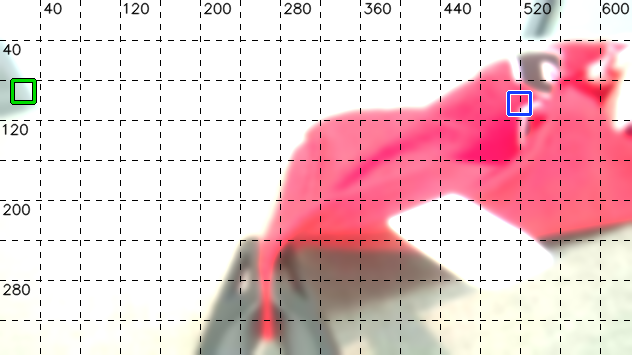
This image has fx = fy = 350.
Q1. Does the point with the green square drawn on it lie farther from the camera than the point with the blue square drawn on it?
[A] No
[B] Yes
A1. B

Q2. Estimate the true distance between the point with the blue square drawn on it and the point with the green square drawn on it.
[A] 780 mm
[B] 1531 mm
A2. A

